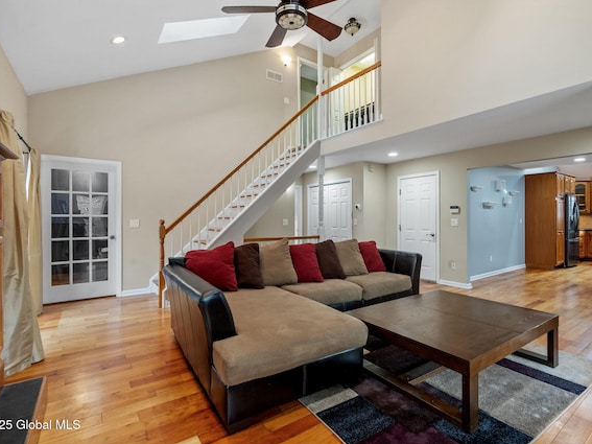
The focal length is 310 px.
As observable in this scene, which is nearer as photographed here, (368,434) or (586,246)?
(368,434)

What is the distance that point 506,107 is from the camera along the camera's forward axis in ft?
9.89

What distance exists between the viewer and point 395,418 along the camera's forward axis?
176 cm

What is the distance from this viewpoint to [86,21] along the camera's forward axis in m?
2.94

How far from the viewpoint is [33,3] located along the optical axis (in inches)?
97.9

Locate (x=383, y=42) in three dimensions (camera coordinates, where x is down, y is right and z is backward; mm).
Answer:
(-2440, 1197, -4153)

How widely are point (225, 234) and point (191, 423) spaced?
10.5ft

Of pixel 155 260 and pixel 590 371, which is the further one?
pixel 155 260

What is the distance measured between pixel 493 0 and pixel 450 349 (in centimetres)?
339

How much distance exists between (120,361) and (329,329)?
1808 mm

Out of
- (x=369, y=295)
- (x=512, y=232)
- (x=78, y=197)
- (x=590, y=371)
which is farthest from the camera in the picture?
(x=512, y=232)

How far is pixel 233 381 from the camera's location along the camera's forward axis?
5.36 feet

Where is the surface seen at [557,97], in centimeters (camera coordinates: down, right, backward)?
(-116, 244, -279)

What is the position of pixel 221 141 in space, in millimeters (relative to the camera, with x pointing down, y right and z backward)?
(-1472, -1344, -5711)

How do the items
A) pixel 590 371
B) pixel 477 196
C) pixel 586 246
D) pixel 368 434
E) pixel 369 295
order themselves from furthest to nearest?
pixel 586 246 > pixel 477 196 > pixel 369 295 > pixel 590 371 > pixel 368 434

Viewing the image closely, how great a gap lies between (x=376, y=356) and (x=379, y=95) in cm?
360

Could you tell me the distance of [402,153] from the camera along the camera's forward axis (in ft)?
17.3

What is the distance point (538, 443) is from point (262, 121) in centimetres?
601

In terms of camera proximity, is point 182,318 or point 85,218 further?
point 85,218

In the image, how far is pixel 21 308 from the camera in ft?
8.35

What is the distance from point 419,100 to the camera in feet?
12.2

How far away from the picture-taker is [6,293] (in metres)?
2.48

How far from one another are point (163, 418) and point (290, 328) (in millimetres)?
885
